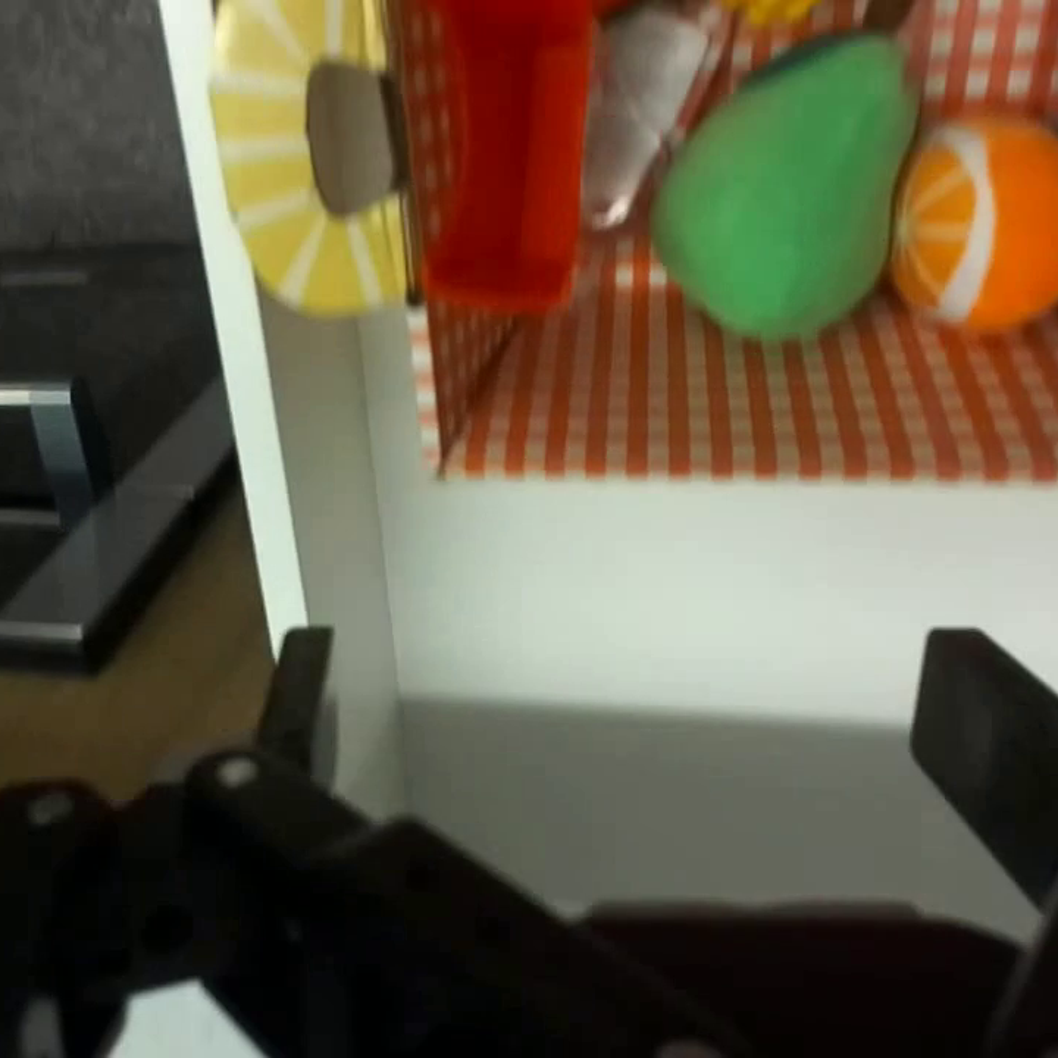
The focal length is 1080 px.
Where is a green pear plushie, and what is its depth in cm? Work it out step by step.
Position in the image: (773, 210)
Endpoints: (680, 156), (891, 202)
Size in the image = sqrt((891 - 680)**2 + (202 - 156)**2) = 216 px
True size ~ 5.9 cm
Depth = focal length * true size / size in the image = 1080 * 5.9 / 216 = 29.5 cm
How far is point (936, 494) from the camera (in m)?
0.373
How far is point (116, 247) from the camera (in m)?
1.114
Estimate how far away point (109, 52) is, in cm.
106.9
